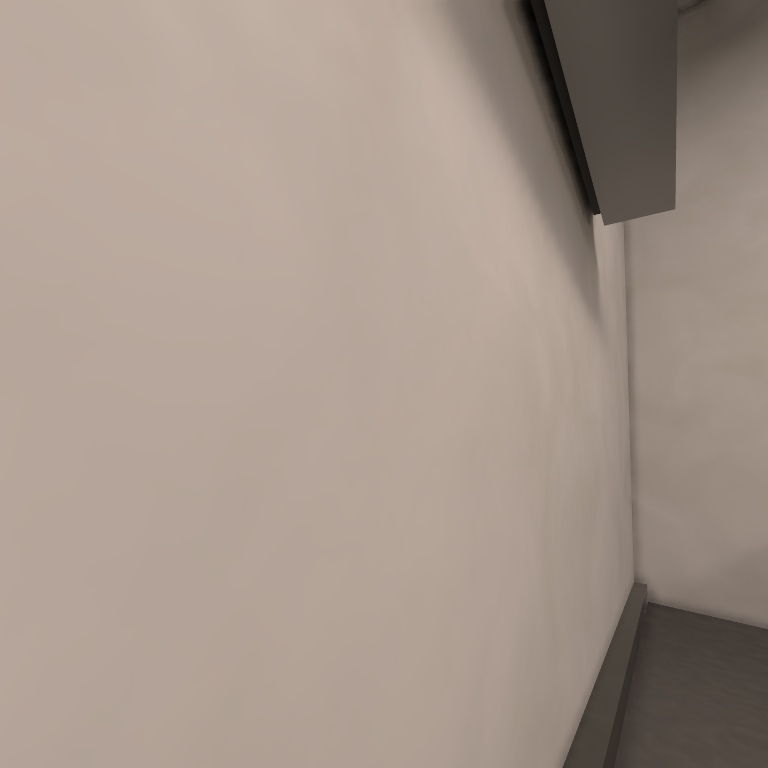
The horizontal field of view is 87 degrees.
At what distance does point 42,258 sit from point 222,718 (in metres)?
0.187

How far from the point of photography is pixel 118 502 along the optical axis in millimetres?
139

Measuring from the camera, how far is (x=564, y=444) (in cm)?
72.9

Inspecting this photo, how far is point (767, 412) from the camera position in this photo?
65.10 inches

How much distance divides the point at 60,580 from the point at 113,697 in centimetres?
4.7

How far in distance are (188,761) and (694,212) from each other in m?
2.570

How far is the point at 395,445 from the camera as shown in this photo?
281mm

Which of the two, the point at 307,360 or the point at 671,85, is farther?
the point at 671,85

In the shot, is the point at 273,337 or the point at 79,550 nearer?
the point at 79,550

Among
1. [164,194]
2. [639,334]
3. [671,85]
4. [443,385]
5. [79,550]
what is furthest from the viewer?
[639,334]

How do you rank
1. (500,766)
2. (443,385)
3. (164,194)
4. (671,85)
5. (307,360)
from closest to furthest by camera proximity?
(164,194) < (307,360) < (443,385) < (500,766) < (671,85)

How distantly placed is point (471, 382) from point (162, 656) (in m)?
0.314

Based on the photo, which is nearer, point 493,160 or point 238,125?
point 238,125

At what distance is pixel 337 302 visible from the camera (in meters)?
0.237

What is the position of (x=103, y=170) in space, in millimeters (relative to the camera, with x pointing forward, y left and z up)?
(139, 97, 74)

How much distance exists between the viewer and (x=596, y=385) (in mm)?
1085

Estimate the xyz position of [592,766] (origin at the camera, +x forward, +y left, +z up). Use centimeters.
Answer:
(63.5, -32.9, -60.3)

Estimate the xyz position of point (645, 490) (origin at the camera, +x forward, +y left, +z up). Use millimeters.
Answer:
(1837, -1194, -486)

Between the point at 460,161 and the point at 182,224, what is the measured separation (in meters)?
0.318

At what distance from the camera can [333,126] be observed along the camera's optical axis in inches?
9.45

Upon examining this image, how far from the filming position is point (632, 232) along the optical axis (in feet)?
6.829

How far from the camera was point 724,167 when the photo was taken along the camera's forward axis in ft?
6.253

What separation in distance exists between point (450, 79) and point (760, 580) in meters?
2.123
